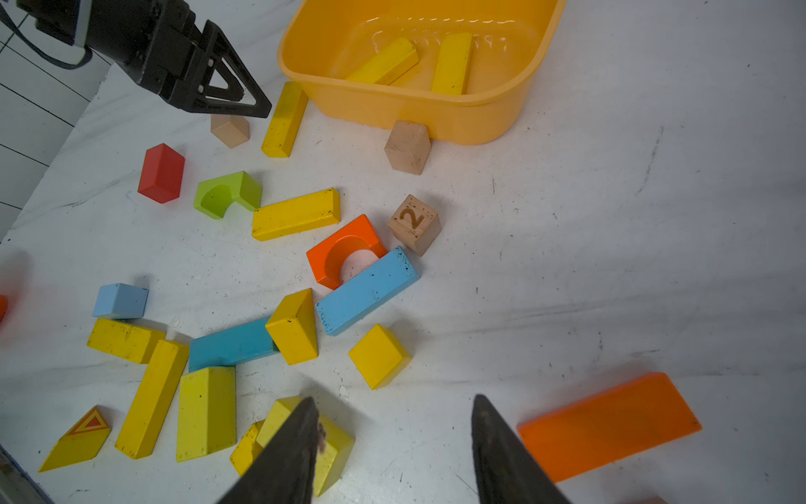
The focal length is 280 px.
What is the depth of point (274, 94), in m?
0.36
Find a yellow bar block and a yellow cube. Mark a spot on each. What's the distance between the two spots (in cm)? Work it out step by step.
Yellow bar block: at (205, 434), depth ≈ 21.5 cm
Yellow cube: at (379, 355), depth ≈ 19.6 cm
Offset in the image plane ≈ 14.7 cm
Depth offset = 21.5 - 19.6 = 1.9 cm
Distance = √(offset in the image plane² + depth offset²) = √(14.7² + 1.9²) = 14.8 cm
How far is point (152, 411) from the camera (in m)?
0.25
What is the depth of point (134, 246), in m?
0.35
